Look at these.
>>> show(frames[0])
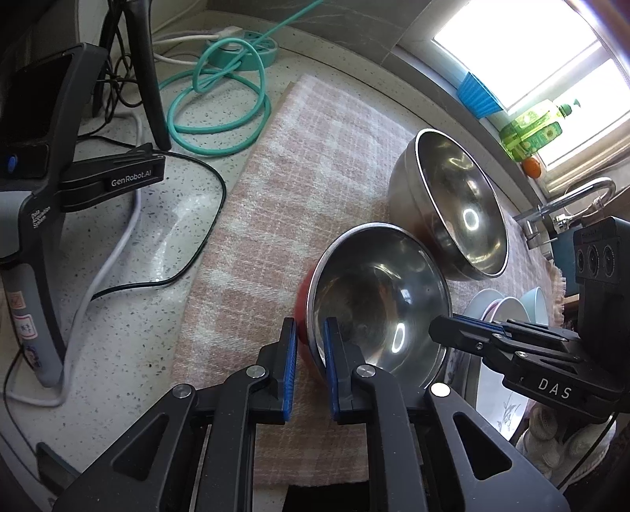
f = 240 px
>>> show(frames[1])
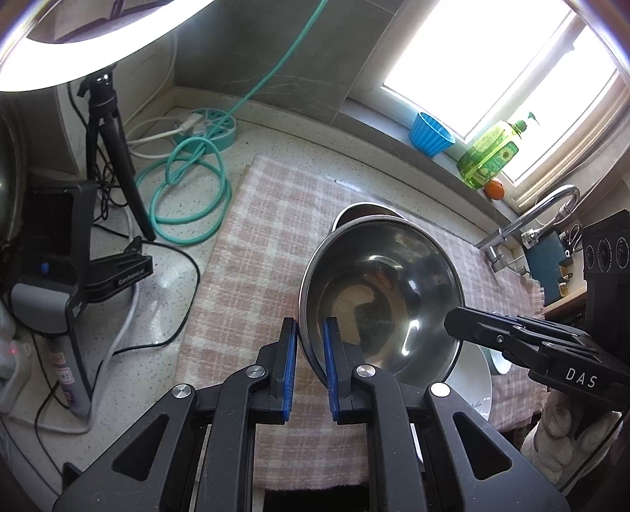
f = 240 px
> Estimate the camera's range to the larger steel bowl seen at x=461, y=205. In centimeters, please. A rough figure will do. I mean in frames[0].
22 cm.
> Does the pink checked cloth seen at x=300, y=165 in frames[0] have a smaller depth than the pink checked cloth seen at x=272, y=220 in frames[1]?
Yes.
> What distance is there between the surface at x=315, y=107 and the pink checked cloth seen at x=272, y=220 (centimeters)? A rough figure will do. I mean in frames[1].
28 cm.
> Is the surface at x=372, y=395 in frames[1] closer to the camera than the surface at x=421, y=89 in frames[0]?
Yes.
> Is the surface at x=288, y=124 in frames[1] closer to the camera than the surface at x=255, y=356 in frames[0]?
No.
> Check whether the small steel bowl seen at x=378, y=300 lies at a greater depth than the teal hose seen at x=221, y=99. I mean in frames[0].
No.
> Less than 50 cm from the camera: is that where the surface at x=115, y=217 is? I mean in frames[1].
Yes.
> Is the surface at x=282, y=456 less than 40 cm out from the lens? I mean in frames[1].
Yes.
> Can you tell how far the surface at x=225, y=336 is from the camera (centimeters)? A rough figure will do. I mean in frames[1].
22 cm.
